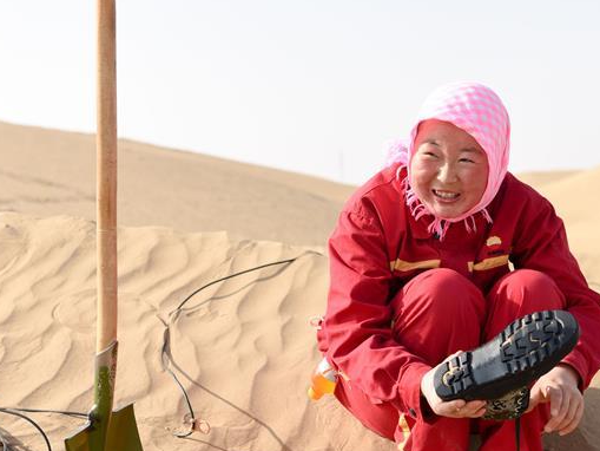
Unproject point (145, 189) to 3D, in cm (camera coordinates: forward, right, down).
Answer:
(1183, -190, -44)

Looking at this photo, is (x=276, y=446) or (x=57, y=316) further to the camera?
(x=57, y=316)

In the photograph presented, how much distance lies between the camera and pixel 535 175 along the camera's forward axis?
85.7 feet

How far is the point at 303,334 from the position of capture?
13.5 feet

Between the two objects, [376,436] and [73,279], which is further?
[73,279]

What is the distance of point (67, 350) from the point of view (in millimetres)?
4067

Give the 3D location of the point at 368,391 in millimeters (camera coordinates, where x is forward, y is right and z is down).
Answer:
(2799, 199, 481)

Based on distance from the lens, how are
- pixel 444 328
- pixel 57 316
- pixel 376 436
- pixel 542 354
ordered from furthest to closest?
pixel 57 316
pixel 376 436
pixel 444 328
pixel 542 354

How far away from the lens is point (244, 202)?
12.6 m

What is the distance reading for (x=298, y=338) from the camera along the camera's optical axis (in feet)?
13.4

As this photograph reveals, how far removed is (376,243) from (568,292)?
0.63 metres

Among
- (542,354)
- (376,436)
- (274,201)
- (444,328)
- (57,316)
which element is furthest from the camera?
(274,201)

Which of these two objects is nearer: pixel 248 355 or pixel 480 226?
pixel 480 226

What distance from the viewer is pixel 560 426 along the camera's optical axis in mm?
2681

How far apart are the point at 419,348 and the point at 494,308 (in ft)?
0.85

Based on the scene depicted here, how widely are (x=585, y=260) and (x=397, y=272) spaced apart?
268 inches

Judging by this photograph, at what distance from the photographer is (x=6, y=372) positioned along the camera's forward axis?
13.0ft

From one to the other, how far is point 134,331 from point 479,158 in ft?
6.23

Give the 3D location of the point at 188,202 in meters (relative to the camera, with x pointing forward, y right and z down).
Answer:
(11.48, -1.34, -0.27)

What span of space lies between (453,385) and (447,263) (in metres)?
0.63

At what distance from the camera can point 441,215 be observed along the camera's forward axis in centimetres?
293

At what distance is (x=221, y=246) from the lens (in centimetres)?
486

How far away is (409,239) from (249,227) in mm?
7878
